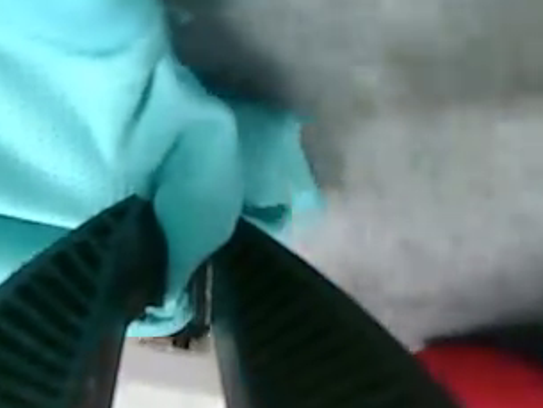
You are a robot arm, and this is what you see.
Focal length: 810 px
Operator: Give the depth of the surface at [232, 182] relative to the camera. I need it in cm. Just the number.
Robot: 12.0
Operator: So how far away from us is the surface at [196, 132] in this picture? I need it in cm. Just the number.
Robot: 11.6
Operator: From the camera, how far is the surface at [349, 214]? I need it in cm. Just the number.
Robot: 15.4
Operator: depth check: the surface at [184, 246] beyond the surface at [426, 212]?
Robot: No.
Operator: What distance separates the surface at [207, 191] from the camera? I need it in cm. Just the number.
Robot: 11.9
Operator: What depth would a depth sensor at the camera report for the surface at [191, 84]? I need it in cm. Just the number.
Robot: 11.1
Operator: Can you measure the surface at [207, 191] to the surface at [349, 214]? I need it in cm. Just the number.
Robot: 4.3
